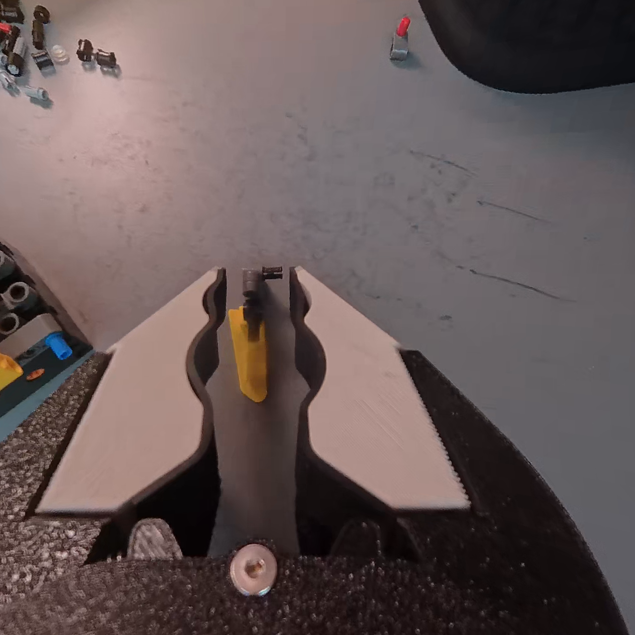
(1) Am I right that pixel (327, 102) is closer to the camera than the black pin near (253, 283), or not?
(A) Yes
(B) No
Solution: B
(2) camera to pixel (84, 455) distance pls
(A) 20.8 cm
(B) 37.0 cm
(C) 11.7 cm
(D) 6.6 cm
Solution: D
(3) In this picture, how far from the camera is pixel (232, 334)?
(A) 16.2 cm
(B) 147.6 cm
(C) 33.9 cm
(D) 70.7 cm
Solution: A
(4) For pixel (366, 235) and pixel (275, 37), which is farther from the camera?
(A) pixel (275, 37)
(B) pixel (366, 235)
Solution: A
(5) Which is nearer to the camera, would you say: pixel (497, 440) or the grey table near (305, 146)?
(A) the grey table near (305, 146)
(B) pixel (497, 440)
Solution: B
